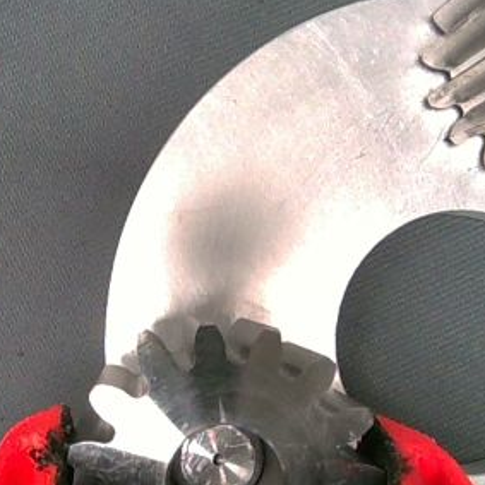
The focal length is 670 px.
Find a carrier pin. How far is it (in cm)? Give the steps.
Pixel: (213, 458)
Edge pixels: (179, 446), (256, 484)
Size in pixels = √((256 - 179)² + (484 - 446)²) = 86 px
True size ≈ 1.1 cm
Depth = focal length · true size / size in pixels = 670 · 1.1 / 86 = 8.6 cm
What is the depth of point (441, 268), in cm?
13.1
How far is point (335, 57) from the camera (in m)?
0.123
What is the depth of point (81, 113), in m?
0.130
